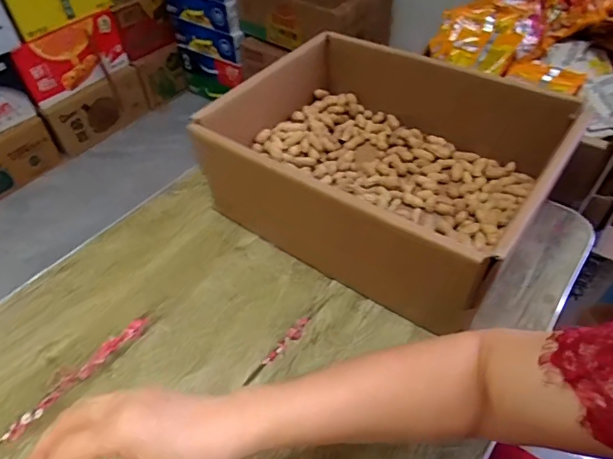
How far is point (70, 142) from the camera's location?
184.4 centimetres

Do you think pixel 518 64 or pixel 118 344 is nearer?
pixel 118 344

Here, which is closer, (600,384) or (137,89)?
(600,384)

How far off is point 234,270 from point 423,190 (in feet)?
0.899

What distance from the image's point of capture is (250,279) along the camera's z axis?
0.561 metres

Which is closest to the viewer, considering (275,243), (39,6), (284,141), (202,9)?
(275,243)

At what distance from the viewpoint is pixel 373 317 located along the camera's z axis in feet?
1.673

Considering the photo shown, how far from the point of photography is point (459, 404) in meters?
0.327

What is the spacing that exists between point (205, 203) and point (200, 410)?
15.49 inches

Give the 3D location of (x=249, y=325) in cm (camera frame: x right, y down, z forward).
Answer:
(-6.7, 11.1, 51.8)

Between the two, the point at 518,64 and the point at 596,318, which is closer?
the point at 518,64

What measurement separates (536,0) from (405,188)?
1.173 ft

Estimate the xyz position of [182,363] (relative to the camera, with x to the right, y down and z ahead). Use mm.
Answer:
(-135, 145, 483)

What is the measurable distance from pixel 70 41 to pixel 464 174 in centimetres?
166.1

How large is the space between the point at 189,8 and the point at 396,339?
1.785 m

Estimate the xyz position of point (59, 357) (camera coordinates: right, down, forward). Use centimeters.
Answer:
(-27.7, 14.4, 49.8)

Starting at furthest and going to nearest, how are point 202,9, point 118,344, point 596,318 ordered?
point 202,9
point 596,318
point 118,344

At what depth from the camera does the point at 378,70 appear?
26.17 inches

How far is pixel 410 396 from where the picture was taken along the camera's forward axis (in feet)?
1.088

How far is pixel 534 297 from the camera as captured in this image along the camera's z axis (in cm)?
51.8

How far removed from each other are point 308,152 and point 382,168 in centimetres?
11.1

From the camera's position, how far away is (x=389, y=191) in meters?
0.611

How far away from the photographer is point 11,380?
0.481m
